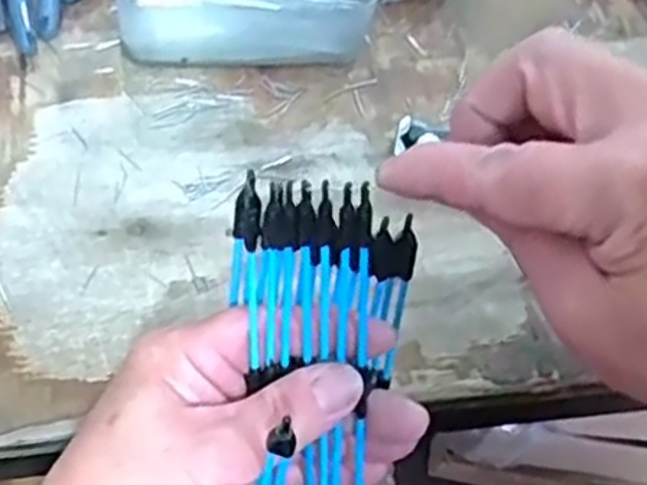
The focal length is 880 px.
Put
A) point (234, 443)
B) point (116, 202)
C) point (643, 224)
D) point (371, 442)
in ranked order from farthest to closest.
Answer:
point (116, 202) > point (371, 442) > point (234, 443) > point (643, 224)

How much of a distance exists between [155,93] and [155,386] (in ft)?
0.62

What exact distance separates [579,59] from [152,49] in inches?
9.22

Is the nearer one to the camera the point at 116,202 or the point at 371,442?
the point at 371,442

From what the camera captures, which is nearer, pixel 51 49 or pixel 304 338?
pixel 304 338

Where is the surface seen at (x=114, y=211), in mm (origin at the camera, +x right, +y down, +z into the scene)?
(-90, -14, 374)

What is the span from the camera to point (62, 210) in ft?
1.21

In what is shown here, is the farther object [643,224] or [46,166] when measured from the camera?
[46,166]

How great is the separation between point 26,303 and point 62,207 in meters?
0.05

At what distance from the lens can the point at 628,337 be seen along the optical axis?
219mm

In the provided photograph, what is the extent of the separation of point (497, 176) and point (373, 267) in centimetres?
5.8

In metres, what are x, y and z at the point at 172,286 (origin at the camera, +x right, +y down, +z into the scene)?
(-0.063, 0.018, 0.359)

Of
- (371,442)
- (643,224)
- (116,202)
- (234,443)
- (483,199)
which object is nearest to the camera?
(643,224)

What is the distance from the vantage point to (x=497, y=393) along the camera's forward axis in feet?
1.18

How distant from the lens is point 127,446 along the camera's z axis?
0.25m

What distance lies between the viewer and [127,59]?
41.3 cm

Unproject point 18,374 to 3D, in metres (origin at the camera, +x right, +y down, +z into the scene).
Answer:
(-0.119, 0.051, 0.328)

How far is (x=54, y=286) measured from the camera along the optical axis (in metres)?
0.35

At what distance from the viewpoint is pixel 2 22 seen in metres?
0.41

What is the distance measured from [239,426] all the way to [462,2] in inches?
11.37

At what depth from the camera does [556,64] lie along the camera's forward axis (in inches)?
9.11

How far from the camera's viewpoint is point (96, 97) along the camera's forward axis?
1.313 feet

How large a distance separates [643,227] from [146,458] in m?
0.14
